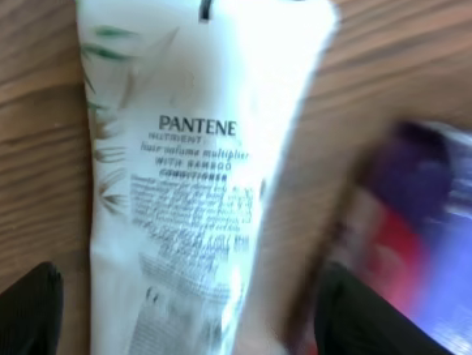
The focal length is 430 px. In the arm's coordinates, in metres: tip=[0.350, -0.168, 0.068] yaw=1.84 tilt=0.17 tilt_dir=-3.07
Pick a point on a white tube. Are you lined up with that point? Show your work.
White tube: at (201, 47)
Going straight down, the gripper lands at: (174, 212)
Offset right in the picture ~ 0.006 m
Offset up in the picture ~ 0.049 m
Picture right, in the arm's axes = (cos(yaw), sin(yaw)) = (cos(1.84), sin(1.84)) = (-0.266, 0.964)
Picture up, in the arm's axes = (-sin(yaw), cos(yaw)) = (-0.964, -0.266)
Move = offset right * picture right + offset up * picture up = 0.006 * (-0.266, 0.964) + 0.049 * (-0.964, -0.266) = (-0.049, -0.007) m
Goal = tip + move = (0.350, -0.168) + (-0.049, -0.007) = (0.301, -0.175) m
Distance to move = sqrt((-0.049)**2 + (-0.007)**2) = 0.049 m
Lined up (within 0.02 m)? 0.049 >= 0.02, so no
